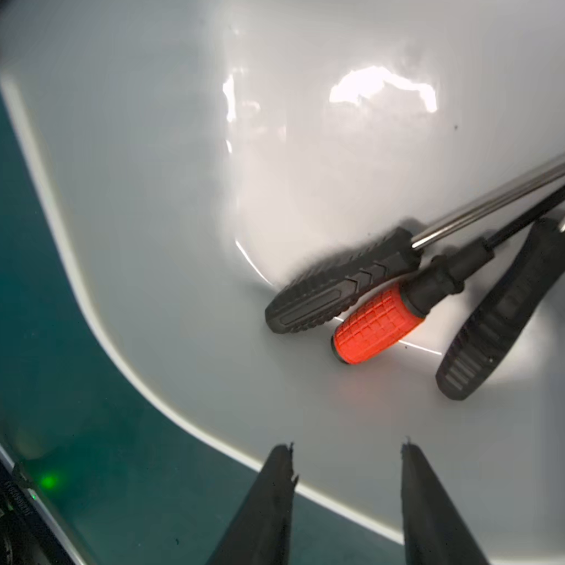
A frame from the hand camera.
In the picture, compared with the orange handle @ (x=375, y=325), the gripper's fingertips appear lower.
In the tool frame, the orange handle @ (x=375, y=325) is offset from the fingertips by 1.0 cm right, 0.8 cm up and 5.5 cm forward.
